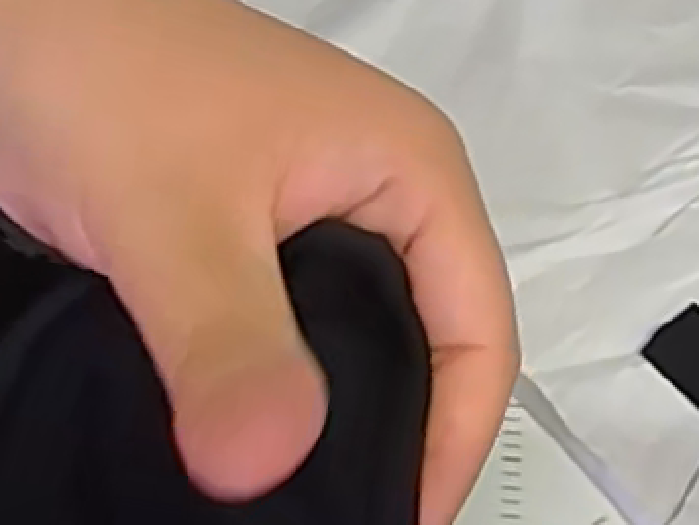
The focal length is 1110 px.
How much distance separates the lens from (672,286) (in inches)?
16.13

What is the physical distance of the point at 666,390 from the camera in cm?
39.1

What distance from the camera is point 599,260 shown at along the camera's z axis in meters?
0.415

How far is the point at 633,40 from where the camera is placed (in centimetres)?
46.5

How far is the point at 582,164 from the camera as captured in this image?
429 millimetres

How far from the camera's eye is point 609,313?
15.95 inches

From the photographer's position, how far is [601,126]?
0.439 m

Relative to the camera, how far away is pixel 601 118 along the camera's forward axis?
0.442 meters

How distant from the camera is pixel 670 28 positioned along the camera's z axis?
469 mm
